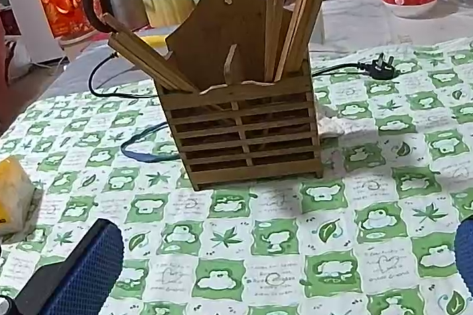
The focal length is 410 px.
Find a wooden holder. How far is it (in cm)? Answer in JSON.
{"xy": [246, 132], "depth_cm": 39.7}
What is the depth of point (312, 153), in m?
0.41
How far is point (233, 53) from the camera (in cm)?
38.9
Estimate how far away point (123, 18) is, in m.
1.09
